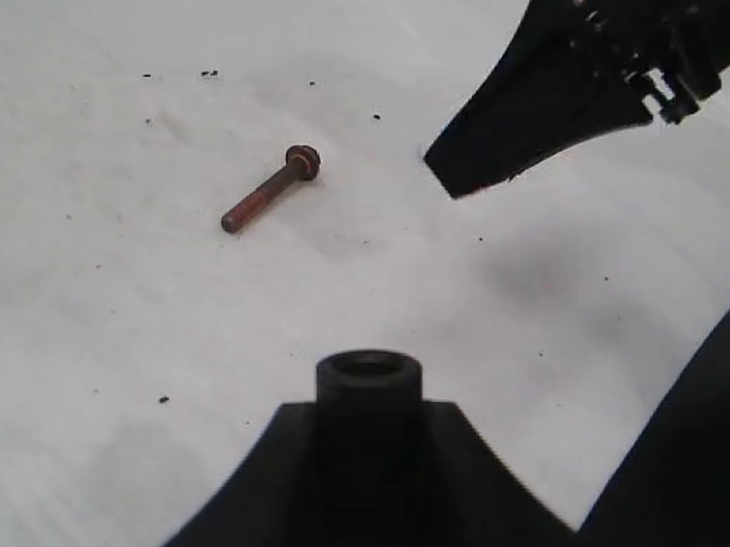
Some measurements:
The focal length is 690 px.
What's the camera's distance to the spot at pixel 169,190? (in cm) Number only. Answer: 31.4
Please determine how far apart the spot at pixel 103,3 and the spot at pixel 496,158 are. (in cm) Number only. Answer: 26.8
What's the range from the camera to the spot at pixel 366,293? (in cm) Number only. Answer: 32.4
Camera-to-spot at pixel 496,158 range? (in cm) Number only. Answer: 24.2
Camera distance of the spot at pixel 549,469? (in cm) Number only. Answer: 30.0
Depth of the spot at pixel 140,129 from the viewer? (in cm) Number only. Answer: 33.3
